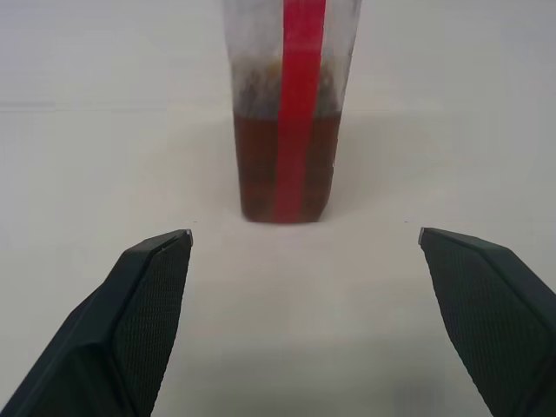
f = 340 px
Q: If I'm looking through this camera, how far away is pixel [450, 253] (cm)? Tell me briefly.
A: Pixel [450, 253] lies at roughly 8.6 cm from the camera.
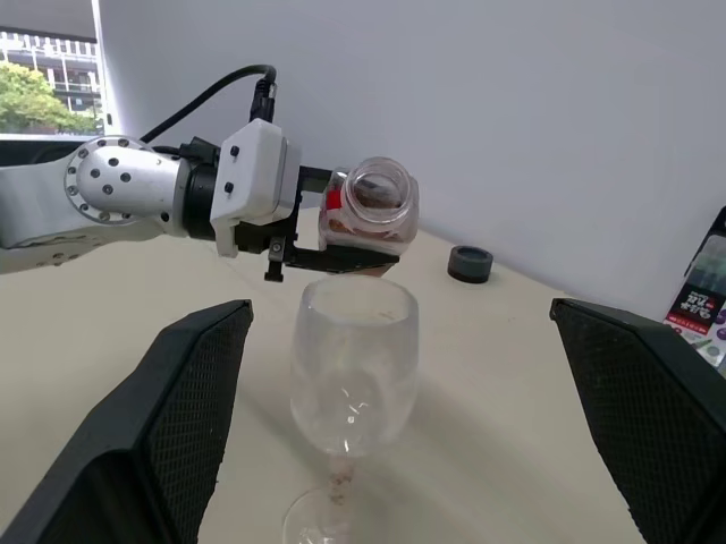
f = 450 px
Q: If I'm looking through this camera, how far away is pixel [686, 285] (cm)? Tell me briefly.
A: Pixel [686, 285] lies at roughly 49.6 cm from the camera.
